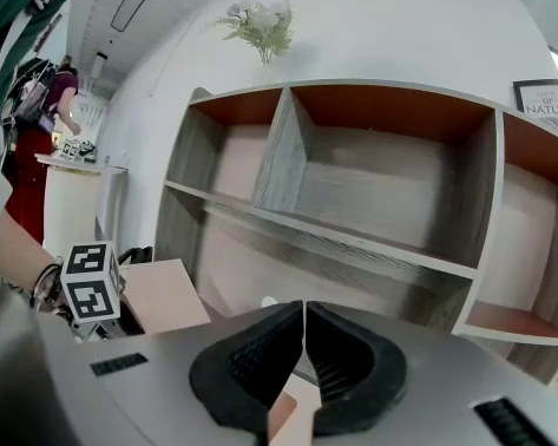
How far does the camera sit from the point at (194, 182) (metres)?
0.48 metres, roughly.
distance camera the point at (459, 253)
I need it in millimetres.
The camera is 169 millimetres from the point at (459, 253).
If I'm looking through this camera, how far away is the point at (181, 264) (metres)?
0.46 metres or so.
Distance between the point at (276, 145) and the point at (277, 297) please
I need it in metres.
The distance is about 0.32 metres.
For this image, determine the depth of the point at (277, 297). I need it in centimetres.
Somewhere near 40 centimetres.
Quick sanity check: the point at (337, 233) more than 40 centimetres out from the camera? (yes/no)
No.
